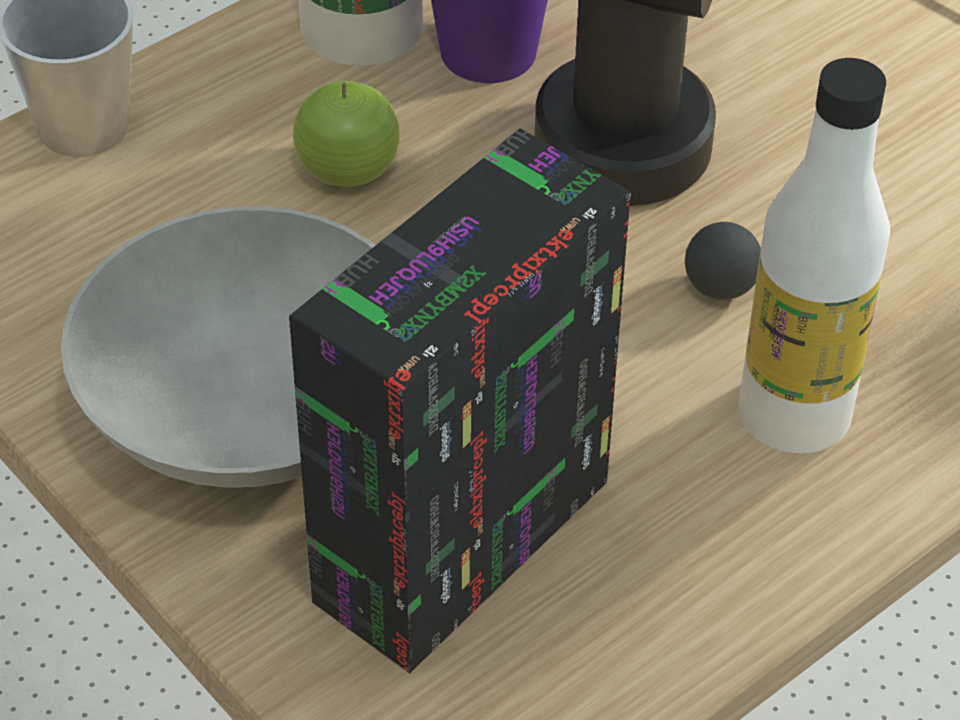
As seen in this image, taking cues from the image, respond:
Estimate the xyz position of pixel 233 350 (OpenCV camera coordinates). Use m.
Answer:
(-0.132, -0.005, 1.211)

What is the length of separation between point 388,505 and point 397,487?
0.018 m

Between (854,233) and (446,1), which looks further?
(446,1)

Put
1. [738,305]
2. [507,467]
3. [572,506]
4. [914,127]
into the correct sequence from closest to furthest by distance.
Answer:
[507,467], [572,506], [738,305], [914,127]

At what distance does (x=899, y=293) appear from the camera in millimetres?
1248

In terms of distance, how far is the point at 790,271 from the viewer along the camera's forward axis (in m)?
1.080

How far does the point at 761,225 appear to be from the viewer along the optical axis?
1.283 m

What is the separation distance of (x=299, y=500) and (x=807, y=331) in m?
0.270

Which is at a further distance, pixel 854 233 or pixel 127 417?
pixel 127 417

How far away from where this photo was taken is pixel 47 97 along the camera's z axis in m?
1.273

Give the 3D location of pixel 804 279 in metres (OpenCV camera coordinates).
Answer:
(0.155, -0.038, 1.078)

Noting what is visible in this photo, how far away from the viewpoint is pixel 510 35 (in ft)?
4.359

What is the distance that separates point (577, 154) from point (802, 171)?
9.25 inches

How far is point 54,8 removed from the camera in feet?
4.280

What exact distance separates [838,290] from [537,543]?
0.195m

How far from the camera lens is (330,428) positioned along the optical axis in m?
0.985

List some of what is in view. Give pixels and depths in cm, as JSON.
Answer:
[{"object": "ball", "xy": [722, 260], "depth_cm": 121.3}, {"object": "bottle", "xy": [819, 273], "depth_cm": 107.2}]

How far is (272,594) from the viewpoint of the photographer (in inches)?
43.71
